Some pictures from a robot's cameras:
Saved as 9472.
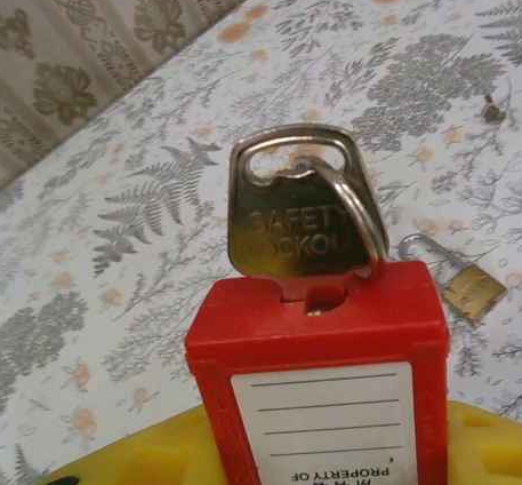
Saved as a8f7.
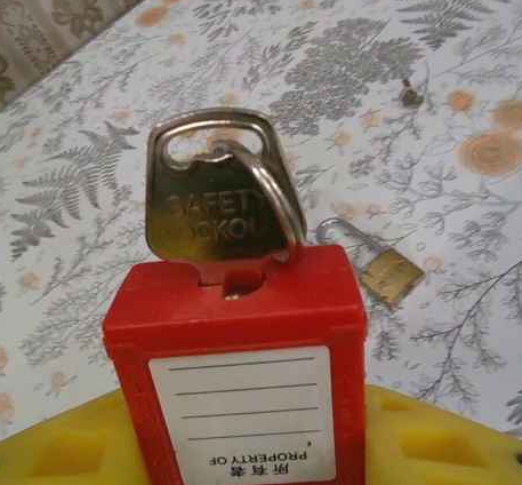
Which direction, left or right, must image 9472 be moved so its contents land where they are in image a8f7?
left
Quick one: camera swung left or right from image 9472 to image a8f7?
right
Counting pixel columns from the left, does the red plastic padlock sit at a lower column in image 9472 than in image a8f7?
no
